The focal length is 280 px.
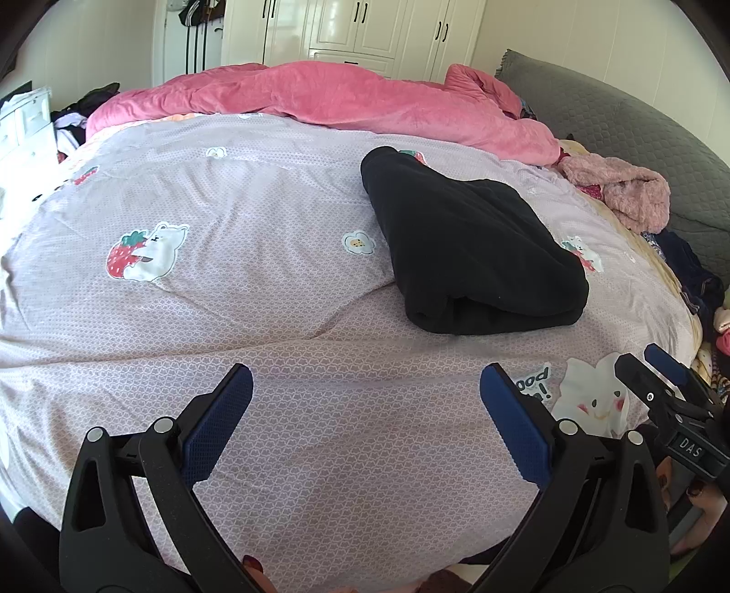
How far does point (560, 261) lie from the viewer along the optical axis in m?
0.21

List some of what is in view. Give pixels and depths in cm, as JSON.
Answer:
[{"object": "pink duvet", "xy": [329, 100], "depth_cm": 48.3}, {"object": "lilac bedspread", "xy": [227, 283], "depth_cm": 20.3}, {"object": "folded black garment", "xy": [470, 246], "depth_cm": 19.4}]

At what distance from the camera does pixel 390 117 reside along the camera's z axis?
47.7 centimetres

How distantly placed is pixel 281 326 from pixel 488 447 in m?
0.16

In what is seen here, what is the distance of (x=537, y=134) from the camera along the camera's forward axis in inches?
25.49

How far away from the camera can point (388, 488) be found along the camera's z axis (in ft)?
0.39

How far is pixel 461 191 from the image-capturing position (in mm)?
264

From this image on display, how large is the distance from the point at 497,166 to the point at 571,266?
15.88 inches

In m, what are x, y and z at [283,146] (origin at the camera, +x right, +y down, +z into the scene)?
(-0.130, -0.231, 0.396)

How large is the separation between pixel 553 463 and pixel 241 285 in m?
0.22

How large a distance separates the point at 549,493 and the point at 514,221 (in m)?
0.28

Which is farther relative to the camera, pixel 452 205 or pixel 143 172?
pixel 143 172

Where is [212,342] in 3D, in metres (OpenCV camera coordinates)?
(-0.098, 0.033, 0.160)

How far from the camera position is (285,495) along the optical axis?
110 millimetres

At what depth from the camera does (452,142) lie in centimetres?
52.6

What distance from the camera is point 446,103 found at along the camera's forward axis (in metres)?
0.49

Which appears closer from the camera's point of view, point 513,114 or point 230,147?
point 230,147

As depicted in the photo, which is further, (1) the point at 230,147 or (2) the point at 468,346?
(1) the point at 230,147
